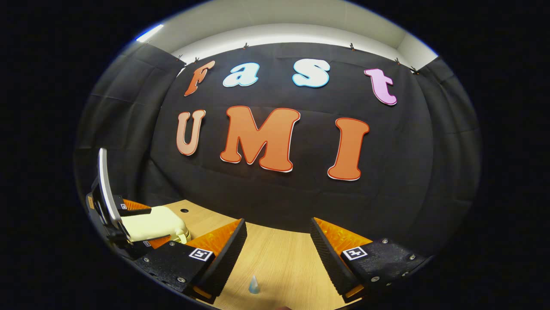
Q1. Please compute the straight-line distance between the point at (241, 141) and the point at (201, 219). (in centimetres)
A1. Just about 51 centimeters.

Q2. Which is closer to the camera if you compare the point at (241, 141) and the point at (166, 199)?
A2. The point at (241, 141) is in front.

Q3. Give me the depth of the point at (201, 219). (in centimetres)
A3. It's roughly 58 centimeters from the lens.

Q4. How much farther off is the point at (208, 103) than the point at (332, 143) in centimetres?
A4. 12 centimeters.

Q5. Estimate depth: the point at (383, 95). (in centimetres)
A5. 44 centimeters from the camera.

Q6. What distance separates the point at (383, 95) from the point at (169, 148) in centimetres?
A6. Somewhere around 128 centimeters.

